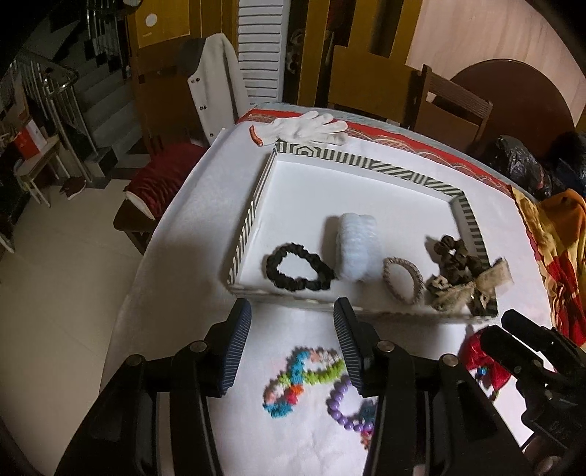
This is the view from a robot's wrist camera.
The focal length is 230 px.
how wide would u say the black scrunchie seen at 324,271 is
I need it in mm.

I'd put it at 65 millimeters.

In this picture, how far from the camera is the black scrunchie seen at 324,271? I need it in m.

The black scrunchie seen at 324,271 sits about 0.233 meters away.

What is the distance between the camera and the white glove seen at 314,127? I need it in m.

Estimated at 0.395 meters.

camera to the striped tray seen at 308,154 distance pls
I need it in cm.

It's roughly 32.0 centimeters from the lens.

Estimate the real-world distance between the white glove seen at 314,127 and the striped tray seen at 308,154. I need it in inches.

4.7 inches

